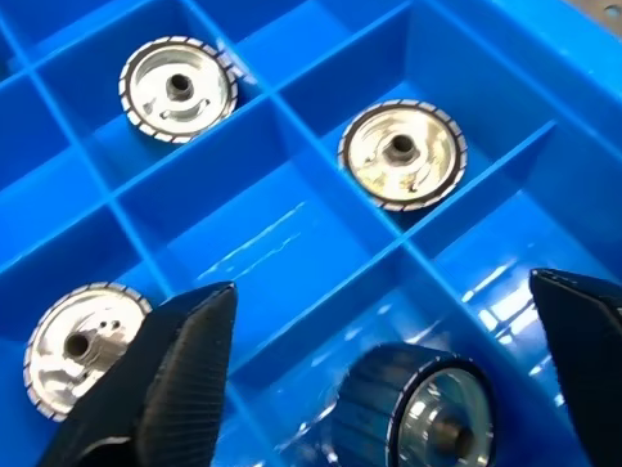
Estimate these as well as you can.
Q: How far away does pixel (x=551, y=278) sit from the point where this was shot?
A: about 10 cm
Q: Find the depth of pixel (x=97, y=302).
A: about 15 cm
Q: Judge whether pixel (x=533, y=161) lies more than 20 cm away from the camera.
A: no
